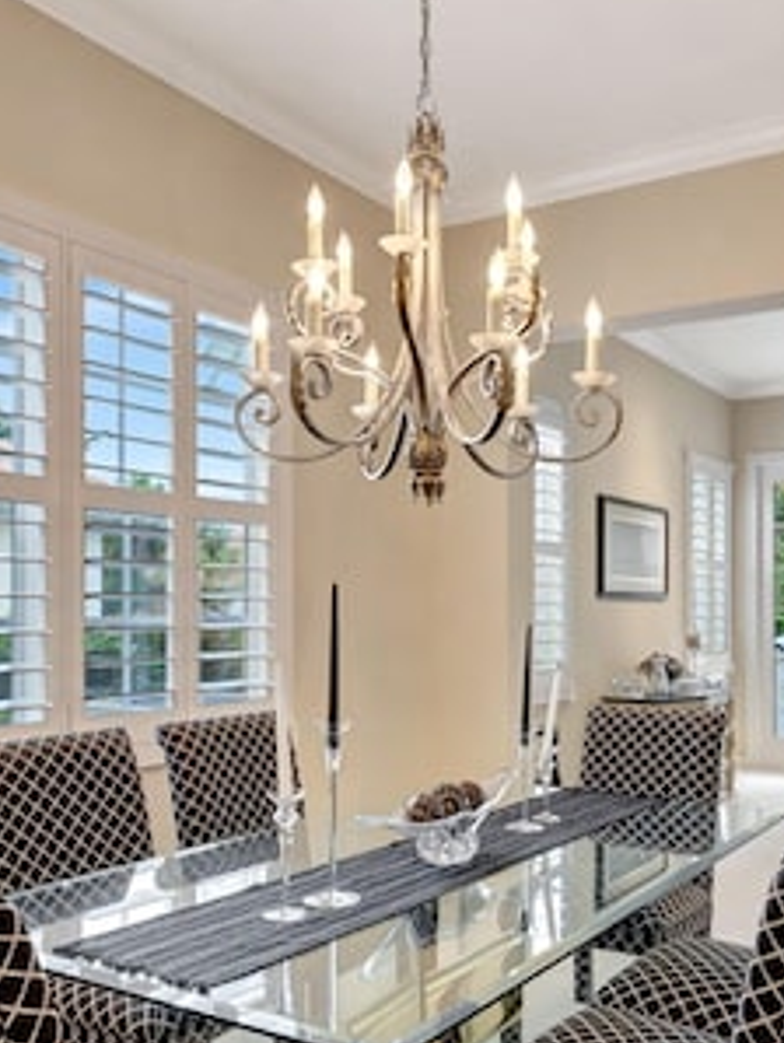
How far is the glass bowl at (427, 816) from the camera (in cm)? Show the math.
Edges: (374, 829), (505, 774)
True size ≈ 30.0 cm
Apparent size = √((505 - 374)² + (829 - 774)²) = 142 px
Focal length ≈ 1040 px
Depth = focal length · true size / apparent size = 1040 · 30.0 / 142 = 219.7 cm
